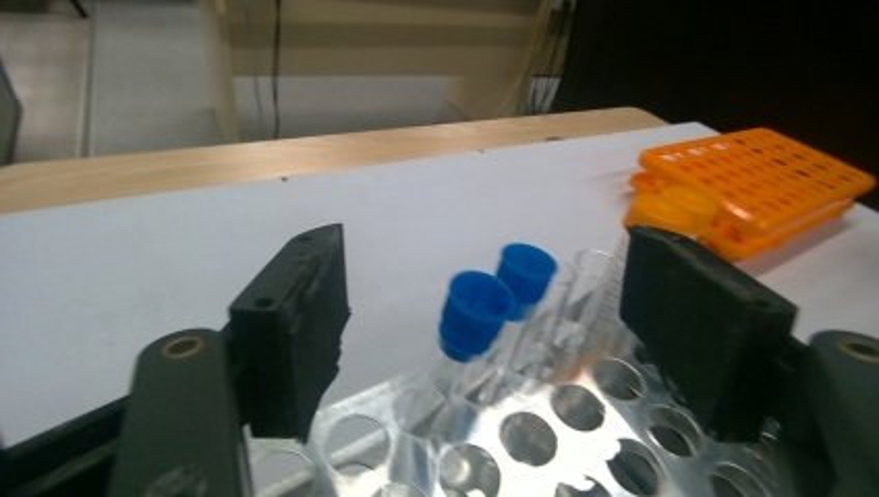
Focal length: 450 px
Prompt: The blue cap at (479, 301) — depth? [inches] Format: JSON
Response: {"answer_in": 4.4}

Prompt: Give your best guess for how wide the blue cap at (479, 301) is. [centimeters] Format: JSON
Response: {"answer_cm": 1.4}

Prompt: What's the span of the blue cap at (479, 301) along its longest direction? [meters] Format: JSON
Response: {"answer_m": 0.023}

